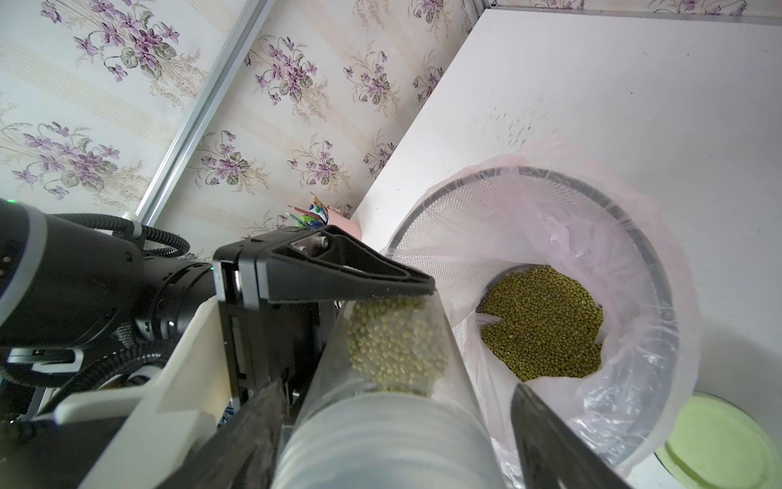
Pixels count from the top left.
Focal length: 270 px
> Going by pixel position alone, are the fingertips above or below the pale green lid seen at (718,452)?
Above.
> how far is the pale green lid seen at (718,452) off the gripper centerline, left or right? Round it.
Right 29 cm.
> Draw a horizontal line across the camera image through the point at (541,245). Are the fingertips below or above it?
Below.
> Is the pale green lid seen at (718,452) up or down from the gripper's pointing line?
Down.
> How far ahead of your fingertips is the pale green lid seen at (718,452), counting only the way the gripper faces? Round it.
8 cm.
